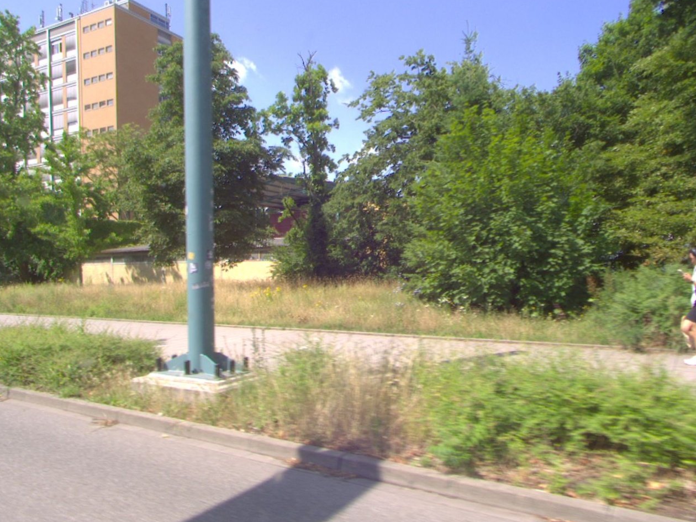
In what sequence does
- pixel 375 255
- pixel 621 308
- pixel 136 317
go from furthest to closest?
pixel 375 255 → pixel 136 317 → pixel 621 308

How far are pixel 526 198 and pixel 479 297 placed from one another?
278 centimetres

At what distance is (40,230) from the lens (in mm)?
27768

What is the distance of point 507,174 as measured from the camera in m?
14.0

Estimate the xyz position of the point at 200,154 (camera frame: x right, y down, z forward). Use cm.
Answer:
(-178, -123, 665)

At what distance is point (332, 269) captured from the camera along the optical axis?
91.0 feet

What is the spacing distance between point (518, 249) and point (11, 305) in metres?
19.6

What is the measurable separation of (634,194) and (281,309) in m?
12.2

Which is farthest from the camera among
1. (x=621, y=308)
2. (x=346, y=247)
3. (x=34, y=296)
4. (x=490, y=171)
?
(x=346, y=247)

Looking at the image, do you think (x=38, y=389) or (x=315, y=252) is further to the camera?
(x=315, y=252)

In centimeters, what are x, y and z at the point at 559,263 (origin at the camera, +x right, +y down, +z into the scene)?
(510, 6, 1294)

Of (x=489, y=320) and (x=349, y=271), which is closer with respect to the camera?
(x=489, y=320)

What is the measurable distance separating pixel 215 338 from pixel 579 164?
1730 cm

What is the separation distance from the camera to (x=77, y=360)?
7275 millimetres

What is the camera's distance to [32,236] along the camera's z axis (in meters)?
31.2

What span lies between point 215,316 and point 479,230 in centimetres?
815

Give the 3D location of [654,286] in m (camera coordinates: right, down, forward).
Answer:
(5.39, 0.44, 9.41)

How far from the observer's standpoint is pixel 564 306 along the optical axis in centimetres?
1357

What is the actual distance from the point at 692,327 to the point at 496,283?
508cm

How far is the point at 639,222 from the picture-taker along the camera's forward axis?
1752 centimetres

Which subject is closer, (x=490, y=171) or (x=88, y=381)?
(x=88, y=381)

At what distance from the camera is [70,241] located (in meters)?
27.1

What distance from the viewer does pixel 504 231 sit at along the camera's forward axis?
12833 mm
